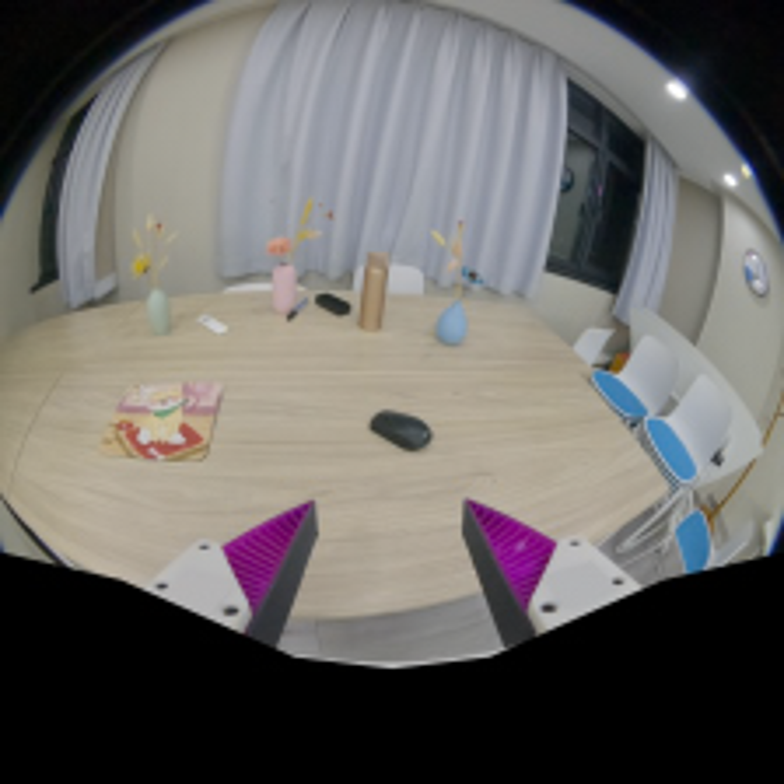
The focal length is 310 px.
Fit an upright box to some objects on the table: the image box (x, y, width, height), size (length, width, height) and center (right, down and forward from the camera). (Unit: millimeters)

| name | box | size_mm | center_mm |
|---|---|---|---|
| black computer mouse | [371, 410, 63, 42] | [106, 46, 34] | [14, 67, 518] |

